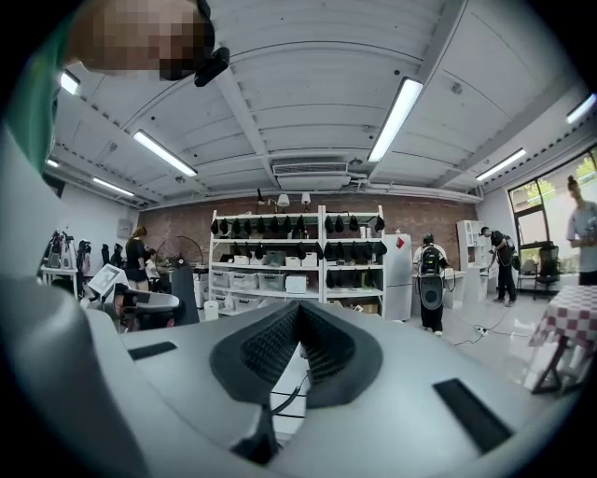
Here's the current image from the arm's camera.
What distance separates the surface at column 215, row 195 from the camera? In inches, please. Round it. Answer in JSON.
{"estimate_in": 136}

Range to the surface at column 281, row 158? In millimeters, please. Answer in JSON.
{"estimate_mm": 2481}

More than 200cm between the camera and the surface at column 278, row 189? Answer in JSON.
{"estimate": true}

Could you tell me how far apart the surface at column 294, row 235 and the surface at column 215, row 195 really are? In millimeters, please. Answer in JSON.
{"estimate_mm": 2643}

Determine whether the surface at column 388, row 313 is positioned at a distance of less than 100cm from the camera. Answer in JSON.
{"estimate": false}

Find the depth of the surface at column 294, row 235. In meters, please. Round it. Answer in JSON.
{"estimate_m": 2.49}

